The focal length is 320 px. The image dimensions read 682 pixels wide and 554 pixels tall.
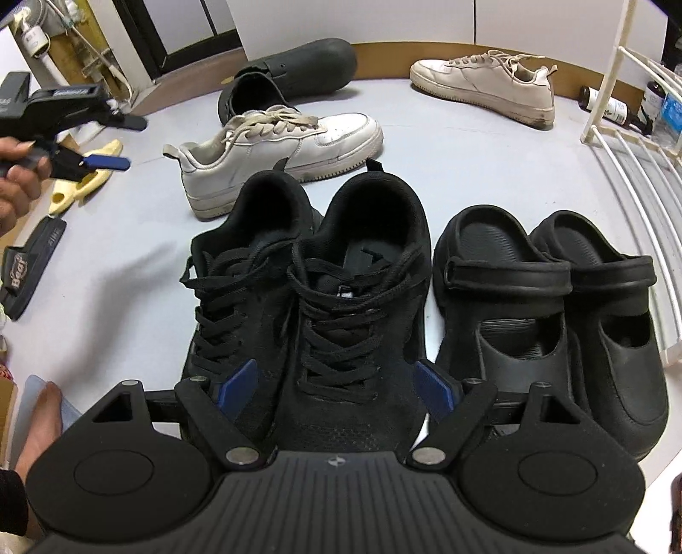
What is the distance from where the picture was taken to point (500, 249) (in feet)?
0.88

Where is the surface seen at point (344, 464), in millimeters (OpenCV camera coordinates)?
(1, 34, 54)

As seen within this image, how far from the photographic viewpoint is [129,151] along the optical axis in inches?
25.89

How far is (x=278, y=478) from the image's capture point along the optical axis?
50 millimetres

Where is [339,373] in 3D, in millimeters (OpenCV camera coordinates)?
(0, 55, 202)

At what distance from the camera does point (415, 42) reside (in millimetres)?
477

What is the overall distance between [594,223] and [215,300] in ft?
1.49

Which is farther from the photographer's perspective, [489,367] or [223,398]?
[489,367]

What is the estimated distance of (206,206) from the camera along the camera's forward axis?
0.40 m

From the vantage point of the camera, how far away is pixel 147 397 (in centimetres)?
7.8

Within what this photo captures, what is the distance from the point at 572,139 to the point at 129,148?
1.04 metres

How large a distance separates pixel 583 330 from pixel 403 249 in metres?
0.17

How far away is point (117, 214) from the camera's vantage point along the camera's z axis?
500 mm

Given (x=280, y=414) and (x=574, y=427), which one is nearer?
(x=574, y=427)

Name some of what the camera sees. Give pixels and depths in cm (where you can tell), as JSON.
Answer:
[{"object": "white sneaker", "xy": [281, 149], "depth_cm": 36.2}, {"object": "white wire rack", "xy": [639, 170]}, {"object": "dark slipper", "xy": [290, 80], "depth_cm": 50.7}, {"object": "black clogs", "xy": [550, 315]}]

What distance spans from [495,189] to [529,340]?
0.749 feet

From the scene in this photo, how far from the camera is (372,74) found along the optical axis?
56.7cm
